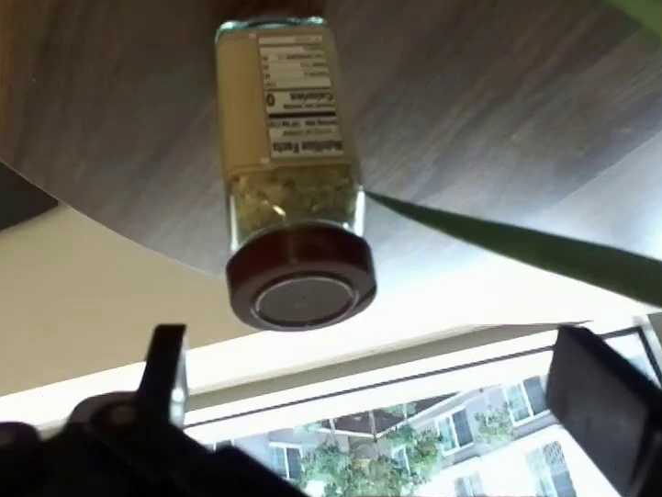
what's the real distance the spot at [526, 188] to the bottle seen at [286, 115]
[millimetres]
About 185 mm
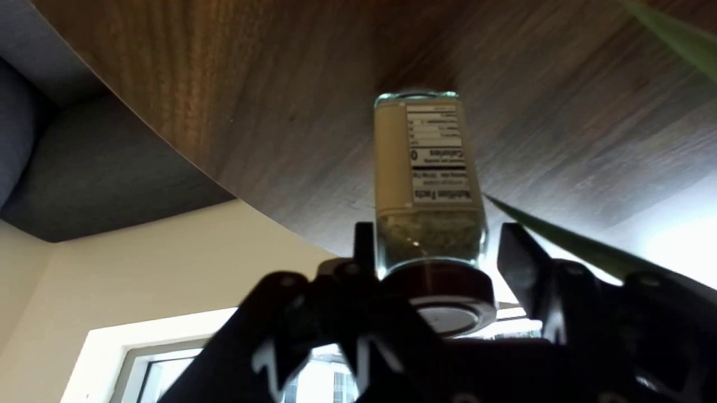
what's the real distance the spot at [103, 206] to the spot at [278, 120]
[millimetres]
About 1002 mm
